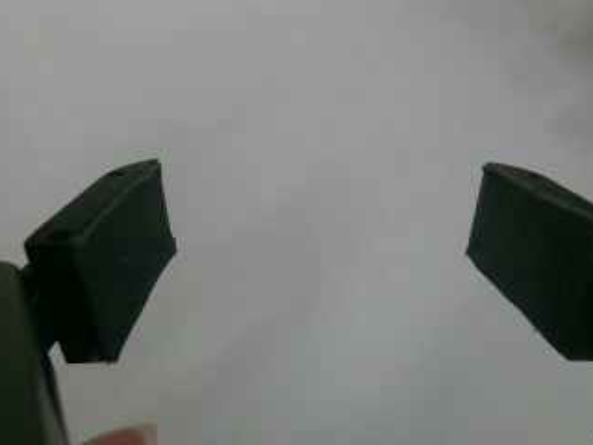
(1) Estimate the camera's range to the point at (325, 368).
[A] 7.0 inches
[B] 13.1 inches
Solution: A
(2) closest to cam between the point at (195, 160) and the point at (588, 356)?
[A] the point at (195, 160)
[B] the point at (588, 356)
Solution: B
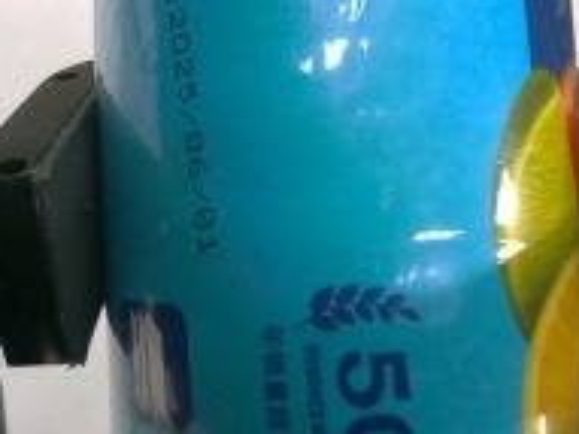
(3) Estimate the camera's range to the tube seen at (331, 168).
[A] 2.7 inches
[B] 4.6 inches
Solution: A
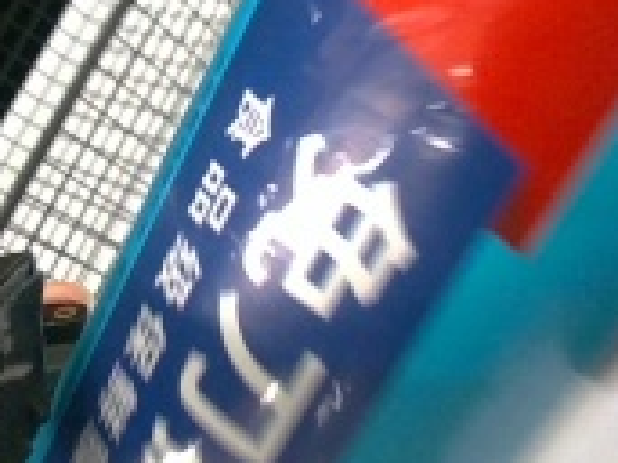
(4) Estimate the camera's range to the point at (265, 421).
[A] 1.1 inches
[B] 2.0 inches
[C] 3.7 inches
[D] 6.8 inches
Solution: C
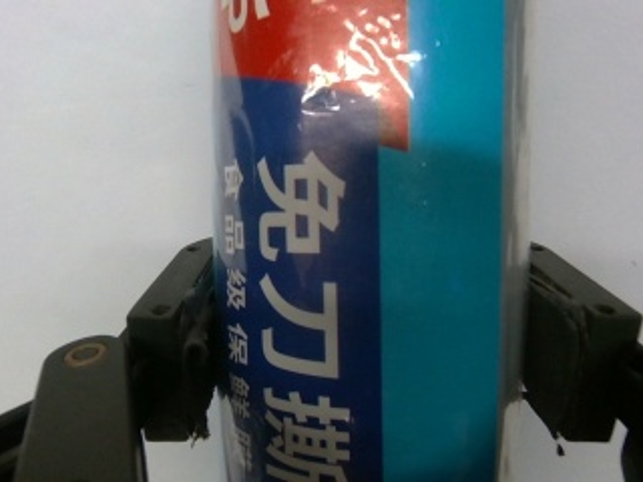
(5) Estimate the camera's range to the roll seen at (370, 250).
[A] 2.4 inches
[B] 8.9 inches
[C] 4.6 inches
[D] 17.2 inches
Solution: A
